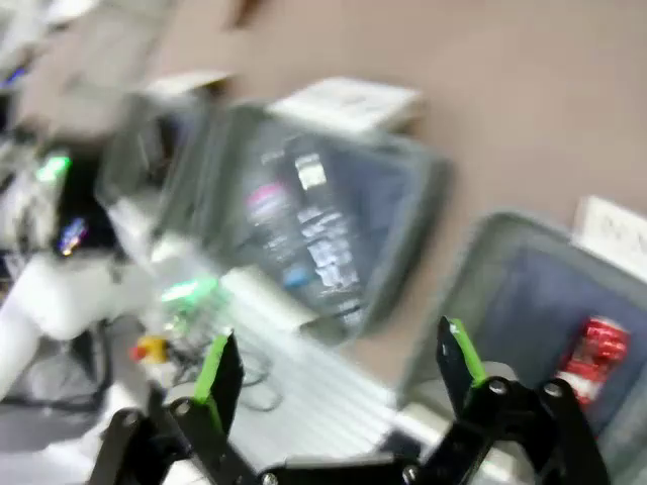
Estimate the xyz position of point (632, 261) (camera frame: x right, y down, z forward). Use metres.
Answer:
(0.246, 0.009, 0.220)

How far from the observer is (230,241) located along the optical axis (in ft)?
1.786

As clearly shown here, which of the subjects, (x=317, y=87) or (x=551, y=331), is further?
(x=317, y=87)

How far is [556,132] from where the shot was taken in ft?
1.077

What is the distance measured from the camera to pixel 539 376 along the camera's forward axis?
34.0 cm

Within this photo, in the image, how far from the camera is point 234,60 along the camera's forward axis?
589 millimetres

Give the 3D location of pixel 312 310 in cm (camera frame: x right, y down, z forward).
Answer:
(-1.4, 7.6, 46.1)

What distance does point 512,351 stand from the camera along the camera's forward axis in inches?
14.07

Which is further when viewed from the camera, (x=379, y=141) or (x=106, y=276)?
(x=106, y=276)

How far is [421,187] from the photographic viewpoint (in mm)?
329

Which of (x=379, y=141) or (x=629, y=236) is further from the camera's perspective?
(x=379, y=141)

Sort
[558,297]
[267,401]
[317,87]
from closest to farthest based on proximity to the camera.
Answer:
[558,297] < [317,87] < [267,401]

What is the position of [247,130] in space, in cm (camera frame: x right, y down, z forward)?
(-10.7, -16.6, 48.7)

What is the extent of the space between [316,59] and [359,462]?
1.748 ft

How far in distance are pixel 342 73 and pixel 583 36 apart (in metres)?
0.325

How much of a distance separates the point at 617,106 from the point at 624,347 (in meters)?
0.258

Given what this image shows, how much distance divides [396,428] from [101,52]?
8.089 ft

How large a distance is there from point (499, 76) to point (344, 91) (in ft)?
0.617

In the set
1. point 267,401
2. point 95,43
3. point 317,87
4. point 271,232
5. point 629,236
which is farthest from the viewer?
point 95,43

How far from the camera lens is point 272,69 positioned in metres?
0.539

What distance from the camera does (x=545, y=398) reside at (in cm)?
8.7

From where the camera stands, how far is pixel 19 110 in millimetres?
1336

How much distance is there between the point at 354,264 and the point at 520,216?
229 millimetres
